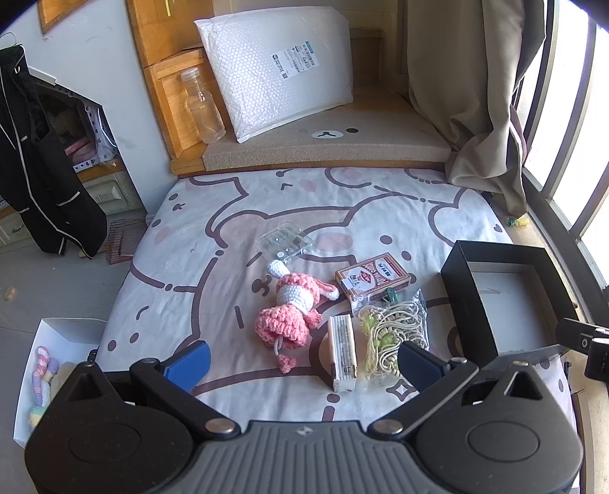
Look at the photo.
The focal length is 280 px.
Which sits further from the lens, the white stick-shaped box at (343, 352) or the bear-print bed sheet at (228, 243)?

the bear-print bed sheet

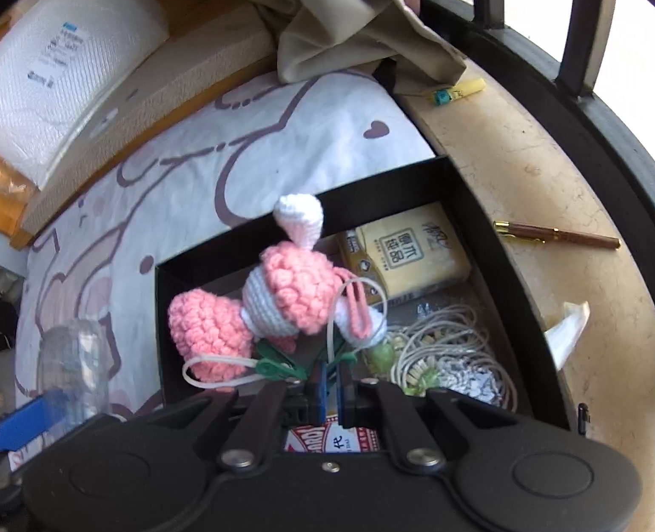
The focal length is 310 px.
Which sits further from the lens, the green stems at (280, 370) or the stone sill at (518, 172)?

the stone sill

